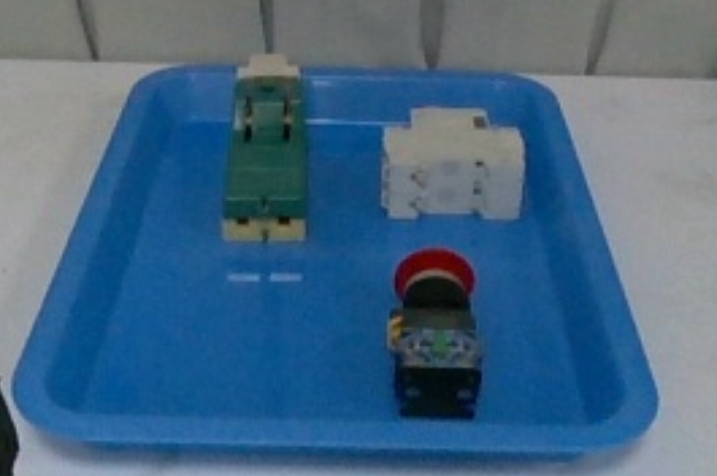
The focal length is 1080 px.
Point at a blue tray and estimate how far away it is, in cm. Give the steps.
Pixel: (182, 339)
Edge pixels: (64, 254), (613, 268)
Size in pixels = sqrt((613 - 64)^2 + (268 - 254)^2) = 549 px
Actual size: about 26.0 cm
Distance = focal length * actual size / size in pixels = 1080 * 26.0 / 549 = 51.1 cm
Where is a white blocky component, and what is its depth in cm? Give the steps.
Pixel: (453, 163)
Edge pixels: (385, 163), (523, 163)
Size in pixels = 523 - 385 = 138 px
Actual size: about 7.4 cm
Distance = focal length * actual size / size in pixels = 1080 * 7.4 / 138 = 57.9 cm
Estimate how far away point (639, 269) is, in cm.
56.2
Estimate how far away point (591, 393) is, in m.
0.47
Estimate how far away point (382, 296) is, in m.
0.54
